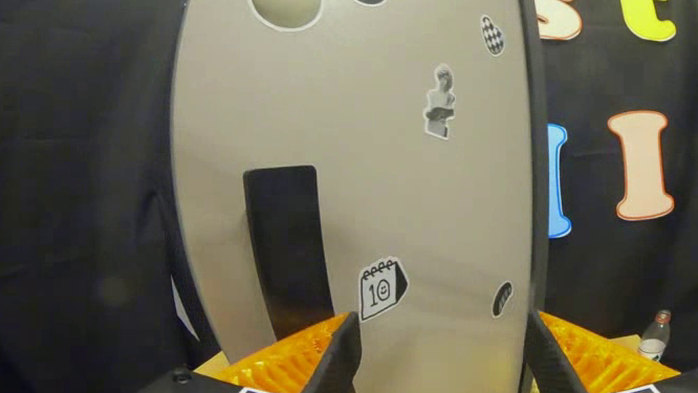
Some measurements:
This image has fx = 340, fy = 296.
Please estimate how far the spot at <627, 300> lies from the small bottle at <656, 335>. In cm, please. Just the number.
24.4
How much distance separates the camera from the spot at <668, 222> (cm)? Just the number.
55.0
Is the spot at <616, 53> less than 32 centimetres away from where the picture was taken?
no
